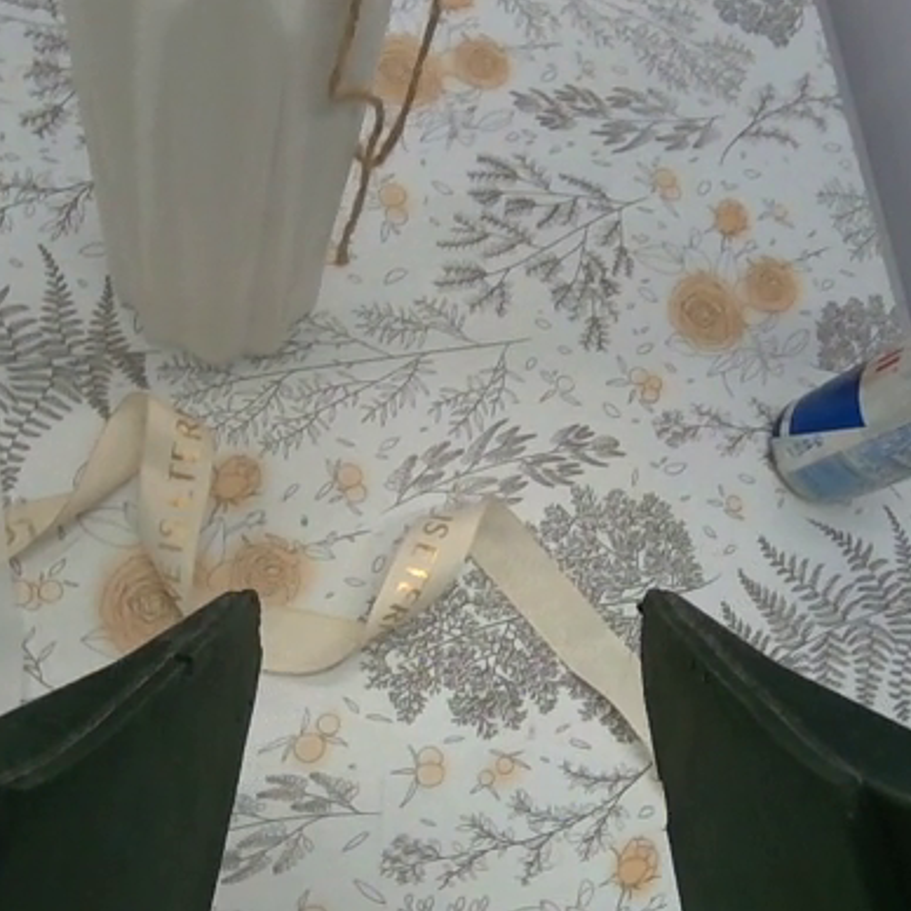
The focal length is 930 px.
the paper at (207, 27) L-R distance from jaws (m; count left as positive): +0.051
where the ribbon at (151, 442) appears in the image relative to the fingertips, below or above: above
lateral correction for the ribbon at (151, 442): left
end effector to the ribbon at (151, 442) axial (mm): 143
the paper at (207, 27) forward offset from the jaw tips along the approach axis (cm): 11.7
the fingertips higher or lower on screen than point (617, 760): higher
